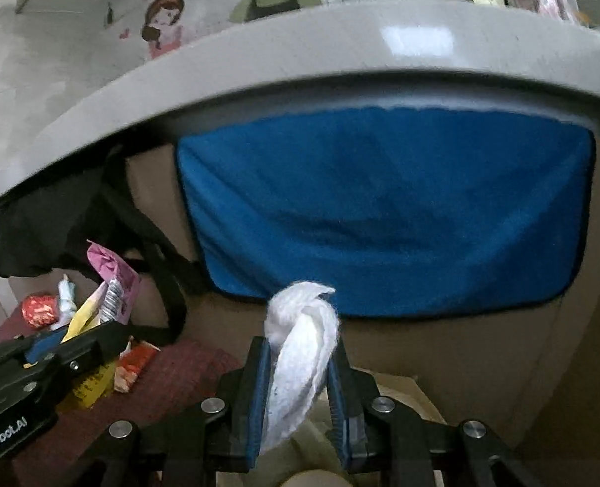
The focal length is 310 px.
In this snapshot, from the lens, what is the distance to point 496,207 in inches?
7.47

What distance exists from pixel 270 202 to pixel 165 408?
0.813ft

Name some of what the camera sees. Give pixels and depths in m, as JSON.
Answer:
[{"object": "twisted white tissue wad", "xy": [303, 343], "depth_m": 0.100}, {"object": "blue cloth", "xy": [388, 208], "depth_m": 0.219}]

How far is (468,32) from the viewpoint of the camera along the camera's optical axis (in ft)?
0.456

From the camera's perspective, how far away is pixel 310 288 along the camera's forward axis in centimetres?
11.9

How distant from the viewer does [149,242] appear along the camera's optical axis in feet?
0.930

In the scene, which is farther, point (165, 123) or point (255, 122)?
point (165, 123)

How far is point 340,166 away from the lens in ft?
0.718

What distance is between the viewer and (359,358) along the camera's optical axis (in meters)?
0.299

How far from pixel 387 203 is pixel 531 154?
11.9cm

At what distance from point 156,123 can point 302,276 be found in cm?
20.9

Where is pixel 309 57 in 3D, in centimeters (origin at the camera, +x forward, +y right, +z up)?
(18.1, 0.7, 12.7)

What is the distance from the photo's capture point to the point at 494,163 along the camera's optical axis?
180mm

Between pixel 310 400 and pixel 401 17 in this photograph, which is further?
pixel 401 17

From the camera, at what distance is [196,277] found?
0.304 metres

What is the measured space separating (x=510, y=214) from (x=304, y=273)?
0.176 metres

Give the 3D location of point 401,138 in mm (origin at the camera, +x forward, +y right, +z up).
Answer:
(197, 71, 74)

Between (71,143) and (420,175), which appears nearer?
(420,175)
